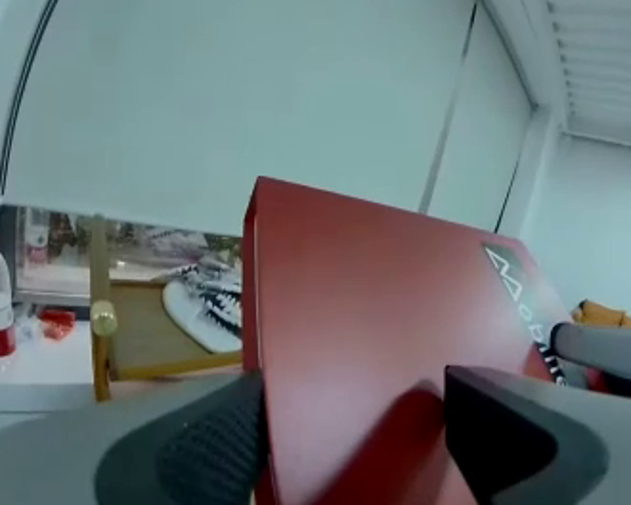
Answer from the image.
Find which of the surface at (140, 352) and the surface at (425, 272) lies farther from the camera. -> the surface at (140, 352)
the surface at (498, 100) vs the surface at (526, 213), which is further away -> the surface at (526, 213)
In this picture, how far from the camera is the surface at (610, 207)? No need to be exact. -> roughly 2.4 meters
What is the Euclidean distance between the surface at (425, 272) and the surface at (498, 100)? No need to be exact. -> roughly 2.5 meters
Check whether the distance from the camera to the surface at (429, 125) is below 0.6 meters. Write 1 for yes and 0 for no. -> 0
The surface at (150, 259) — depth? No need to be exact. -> roughly 0.8 meters
